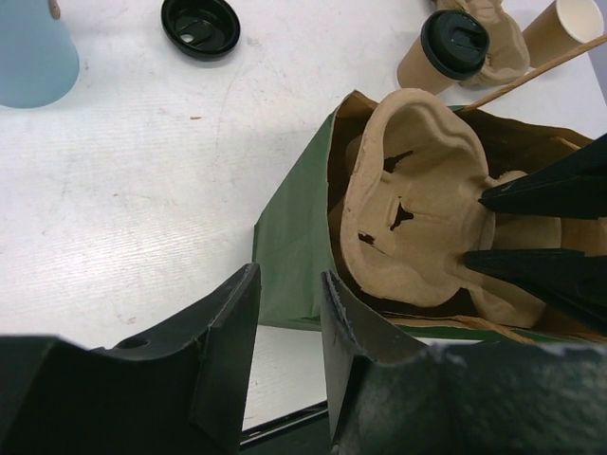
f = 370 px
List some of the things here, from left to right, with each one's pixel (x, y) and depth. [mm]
- light blue container: [39, 58]; 331 mm
- black plastic cup lid: [202, 29]; 445 mm
- brown paper cup: [415, 70]; 471 mm
- black plastic cup lid: [455, 43]; 430 mm
- brown paper cup: [565, 25]; 518 mm

